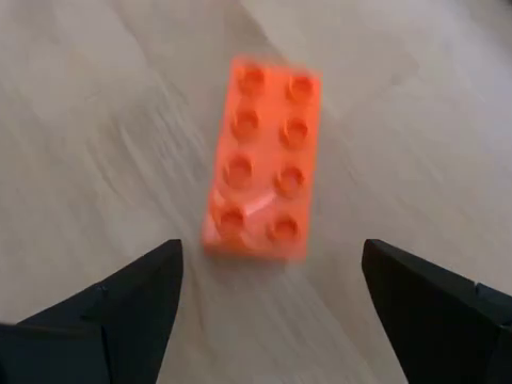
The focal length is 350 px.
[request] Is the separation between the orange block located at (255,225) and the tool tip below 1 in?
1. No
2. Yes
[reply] 2. Yes
